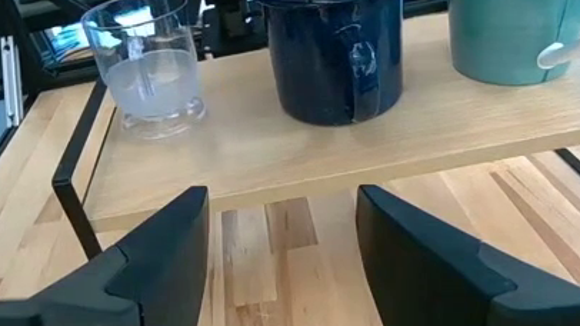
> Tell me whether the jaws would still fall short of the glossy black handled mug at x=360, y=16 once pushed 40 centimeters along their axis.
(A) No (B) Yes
A
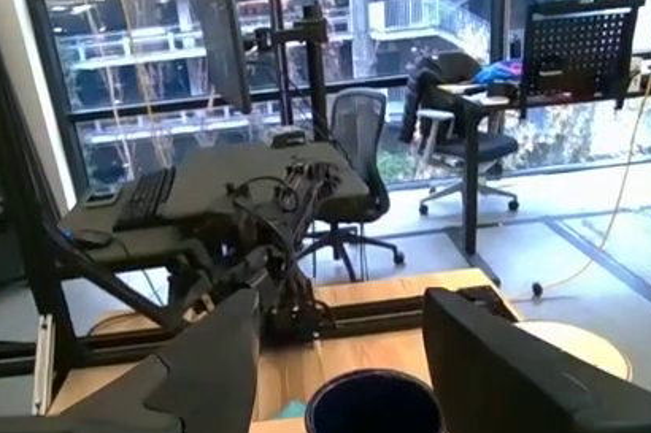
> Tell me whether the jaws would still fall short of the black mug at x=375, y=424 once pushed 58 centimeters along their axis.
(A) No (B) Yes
A
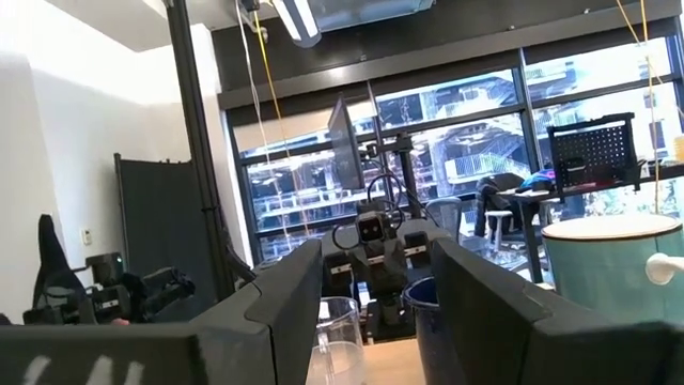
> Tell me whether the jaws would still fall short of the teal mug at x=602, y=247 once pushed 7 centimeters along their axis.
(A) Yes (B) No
A
